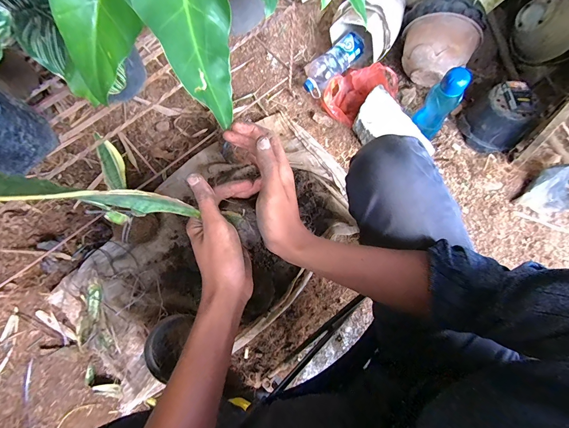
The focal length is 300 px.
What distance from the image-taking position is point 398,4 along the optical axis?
91.6 cm

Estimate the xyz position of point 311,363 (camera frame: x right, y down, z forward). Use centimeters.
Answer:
(6.6, 36.9, 74.3)

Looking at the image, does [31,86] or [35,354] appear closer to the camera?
[35,354]

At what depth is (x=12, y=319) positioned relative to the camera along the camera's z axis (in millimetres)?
791

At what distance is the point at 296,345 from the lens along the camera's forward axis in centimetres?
74.7

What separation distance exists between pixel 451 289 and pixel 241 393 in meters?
0.59

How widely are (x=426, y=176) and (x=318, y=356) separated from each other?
1.808 feet

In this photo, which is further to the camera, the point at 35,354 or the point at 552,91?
the point at 552,91

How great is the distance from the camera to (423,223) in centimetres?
38.2

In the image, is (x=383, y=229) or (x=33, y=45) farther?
(x=33, y=45)

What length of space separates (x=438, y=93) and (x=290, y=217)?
61.9 cm

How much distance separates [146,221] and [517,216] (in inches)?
39.10

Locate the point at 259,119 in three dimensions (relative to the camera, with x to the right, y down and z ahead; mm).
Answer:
(-78, -300, 956)

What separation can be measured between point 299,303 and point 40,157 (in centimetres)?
64.9

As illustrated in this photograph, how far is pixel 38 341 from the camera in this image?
775 millimetres

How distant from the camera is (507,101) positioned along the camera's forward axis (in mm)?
769

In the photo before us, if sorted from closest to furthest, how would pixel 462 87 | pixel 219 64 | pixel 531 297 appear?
pixel 531 297 < pixel 219 64 < pixel 462 87

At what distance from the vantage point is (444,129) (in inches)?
35.75

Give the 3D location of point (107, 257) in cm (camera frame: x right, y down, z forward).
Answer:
(-47.7, 11.7, 81.2)

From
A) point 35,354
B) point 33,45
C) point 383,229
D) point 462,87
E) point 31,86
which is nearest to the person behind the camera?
point 383,229

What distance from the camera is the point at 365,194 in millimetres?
400

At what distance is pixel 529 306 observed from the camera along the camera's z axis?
280 mm

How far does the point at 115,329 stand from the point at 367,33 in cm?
107.4
